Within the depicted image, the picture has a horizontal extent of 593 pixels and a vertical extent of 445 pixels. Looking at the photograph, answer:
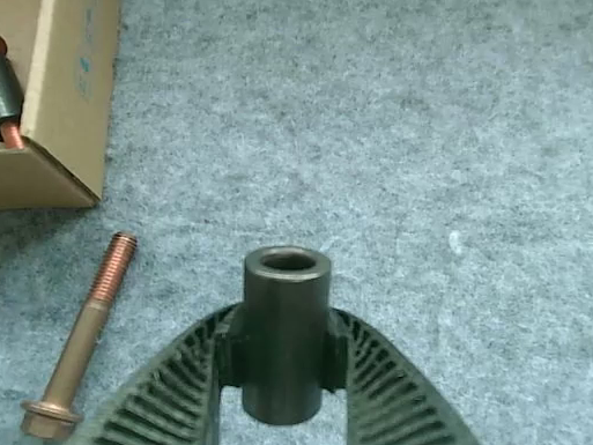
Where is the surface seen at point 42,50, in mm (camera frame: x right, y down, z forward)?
(-85, -57, 177)

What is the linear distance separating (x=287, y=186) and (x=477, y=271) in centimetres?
8.1

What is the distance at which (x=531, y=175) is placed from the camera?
0.207 m

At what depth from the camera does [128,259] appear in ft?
0.665

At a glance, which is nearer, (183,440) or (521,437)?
(183,440)

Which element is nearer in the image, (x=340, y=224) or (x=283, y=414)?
(x=283, y=414)

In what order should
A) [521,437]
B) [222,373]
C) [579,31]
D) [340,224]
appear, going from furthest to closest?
[579,31] > [340,224] > [521,437] > [222,373]

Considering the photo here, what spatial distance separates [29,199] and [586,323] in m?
0.215

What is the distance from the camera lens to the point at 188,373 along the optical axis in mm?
98

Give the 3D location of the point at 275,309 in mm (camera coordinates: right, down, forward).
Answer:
(-4, 18, 106)

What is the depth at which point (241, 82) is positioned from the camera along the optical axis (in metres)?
0.230

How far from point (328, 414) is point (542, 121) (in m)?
0.146

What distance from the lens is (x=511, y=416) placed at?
17.8 cm

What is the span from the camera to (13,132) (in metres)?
0.213

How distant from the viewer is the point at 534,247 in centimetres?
19.7

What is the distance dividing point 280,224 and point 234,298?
3.4 centimetres

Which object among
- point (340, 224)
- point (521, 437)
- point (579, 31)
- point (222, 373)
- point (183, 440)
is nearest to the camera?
point (183, 440)

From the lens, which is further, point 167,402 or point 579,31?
point 579,31

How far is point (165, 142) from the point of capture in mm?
223

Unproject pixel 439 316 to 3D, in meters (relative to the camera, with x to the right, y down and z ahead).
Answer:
(0.053, 0.035, 0.191)

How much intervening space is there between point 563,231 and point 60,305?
0.195 m

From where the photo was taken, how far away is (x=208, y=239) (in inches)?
8.15

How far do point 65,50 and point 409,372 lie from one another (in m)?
0.165
